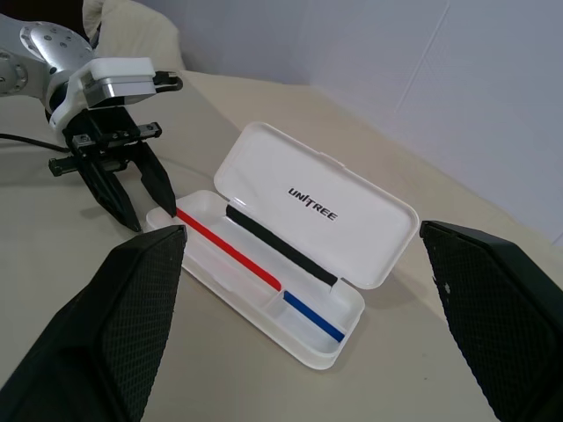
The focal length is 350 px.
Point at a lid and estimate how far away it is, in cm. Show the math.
Pixel: (343, 221)
Opposite edges: (231, 150), (398, 257)
Size in the image = √((398 − 231)² + (257 − 150)²) = 198 px
True size ≈ 19.8 cm
Distance from the camera = focal length × true size / size in the image = 350 × 19.8 / 198 = 35.0 cm
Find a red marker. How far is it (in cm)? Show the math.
Pixel: (180, 214)
Opposite edges: (177, 211), (281, 287)
Size in the image = √((281 − 177)² + (287 − 211)²) = 129 px
True size ≈ 12.6 cm
Distance from the camera = focal length × true size / size in the image = 350 × 12.6 / 129 = 34.2 cm
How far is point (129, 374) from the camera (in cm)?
6.4
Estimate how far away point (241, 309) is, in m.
0.268
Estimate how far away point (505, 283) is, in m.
0.066
